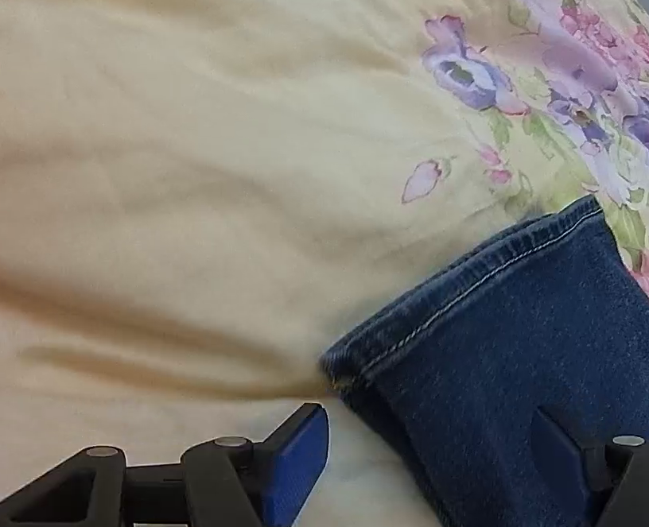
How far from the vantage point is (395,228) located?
0.702ft

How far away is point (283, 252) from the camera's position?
0.179 meters

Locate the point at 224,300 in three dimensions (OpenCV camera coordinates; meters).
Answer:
(-0.027, 0.010, 0.161)

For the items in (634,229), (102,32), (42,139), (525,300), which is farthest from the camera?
(634,229)

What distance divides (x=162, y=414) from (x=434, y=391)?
0.272ft

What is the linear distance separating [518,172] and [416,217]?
3.76 inches

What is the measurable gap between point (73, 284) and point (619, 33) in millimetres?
570

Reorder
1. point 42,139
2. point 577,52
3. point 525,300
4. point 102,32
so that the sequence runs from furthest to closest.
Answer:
point 577,52, point 525,300, point 102,32, point 42,139

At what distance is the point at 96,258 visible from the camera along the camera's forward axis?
146 mm

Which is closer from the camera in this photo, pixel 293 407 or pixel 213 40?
pixel 293 407

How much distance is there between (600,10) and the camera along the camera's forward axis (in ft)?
1.626

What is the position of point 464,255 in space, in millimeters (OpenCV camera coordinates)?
(54, -3, 227)

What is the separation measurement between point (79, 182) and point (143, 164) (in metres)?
0.021

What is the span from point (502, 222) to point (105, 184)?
172 millimetres

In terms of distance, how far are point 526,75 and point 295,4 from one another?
0.583 feet

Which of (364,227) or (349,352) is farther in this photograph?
(364,227)

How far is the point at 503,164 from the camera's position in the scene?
28.7 cm

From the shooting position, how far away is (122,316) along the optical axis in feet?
0.474

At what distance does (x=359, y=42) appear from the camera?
0.255m

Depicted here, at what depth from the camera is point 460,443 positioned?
17.4cm

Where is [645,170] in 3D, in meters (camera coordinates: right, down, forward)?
(0.235, -0.071, 0.391)

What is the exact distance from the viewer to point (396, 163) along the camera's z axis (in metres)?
0.232

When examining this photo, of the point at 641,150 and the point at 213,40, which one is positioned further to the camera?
the point at 641,150
